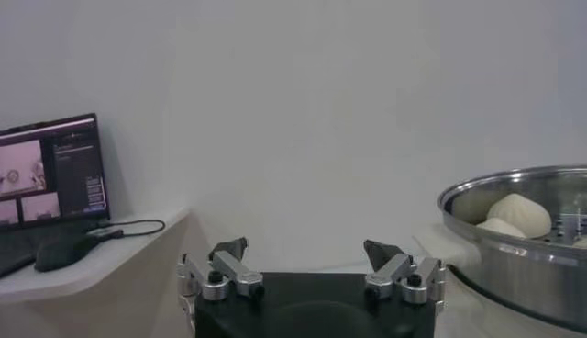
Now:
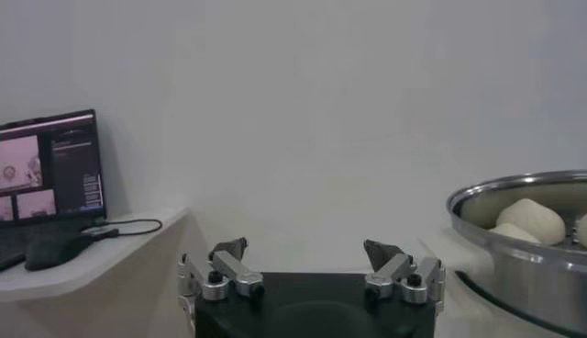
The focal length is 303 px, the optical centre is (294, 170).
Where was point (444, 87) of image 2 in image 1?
[437, 86]
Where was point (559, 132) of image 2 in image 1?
[549, 128]
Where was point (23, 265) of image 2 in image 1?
[32, 267]
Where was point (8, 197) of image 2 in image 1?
[13, 201]
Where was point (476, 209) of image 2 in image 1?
[466, 205]
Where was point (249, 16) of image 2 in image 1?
[245, 19]
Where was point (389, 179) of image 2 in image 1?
[385, 176]
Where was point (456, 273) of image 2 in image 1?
[447, 266]
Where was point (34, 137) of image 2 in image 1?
[36, 141]
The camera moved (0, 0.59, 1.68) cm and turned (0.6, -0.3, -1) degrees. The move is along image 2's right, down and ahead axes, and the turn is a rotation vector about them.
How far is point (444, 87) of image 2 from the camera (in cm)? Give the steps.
Match in image 1: (437, 86)
Lens distortion: small
Without the rotation = (437, 86) rotated by (-0.6, 0.3, 1) degrees = (440, 92)
Disparity in y = 92 - 87 = 5 px, too small to triangulate
Estimated depth: about 63.2 cm
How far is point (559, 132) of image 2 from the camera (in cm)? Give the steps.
Match in image 1: (549, 128)
Lens distortion: small
Without the rotation = (549, 128) rotated by (-0.6, 0.3, 1) degrees = (552, 136)
Disparity in x = 552 - 559 = -7 px, too small to triangulate
Estimated depth: about 61.7 cm
